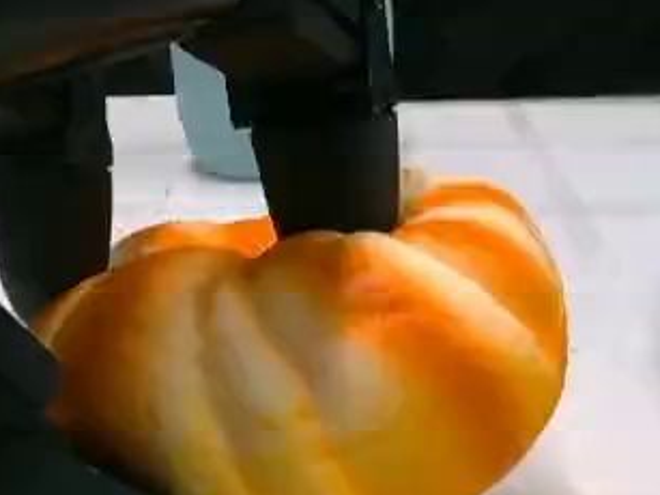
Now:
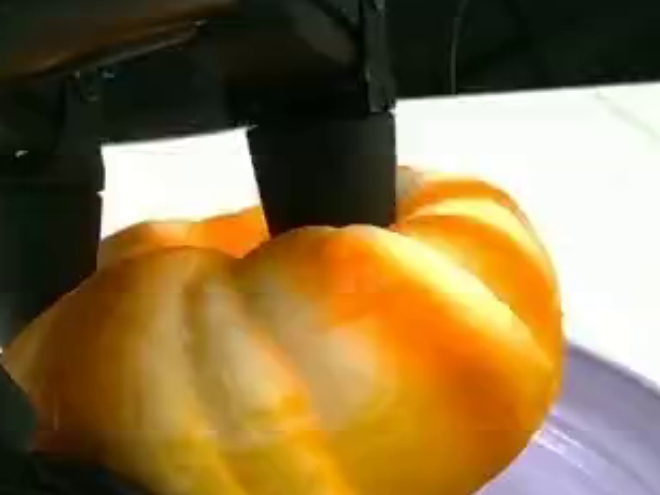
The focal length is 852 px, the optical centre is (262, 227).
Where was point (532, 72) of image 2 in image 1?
out of view
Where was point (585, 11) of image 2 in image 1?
out of view
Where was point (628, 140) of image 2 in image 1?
out of view
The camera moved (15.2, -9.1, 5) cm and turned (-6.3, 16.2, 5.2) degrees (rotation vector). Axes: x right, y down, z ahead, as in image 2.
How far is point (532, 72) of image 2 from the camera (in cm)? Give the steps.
In image 1: out of view, so can't triangulate
Estimated depth ~ 78.3 cm
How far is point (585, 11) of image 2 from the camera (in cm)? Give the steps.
In image 1: out of view, so can't triangulate
Estimated depth ~ 76.3 cm
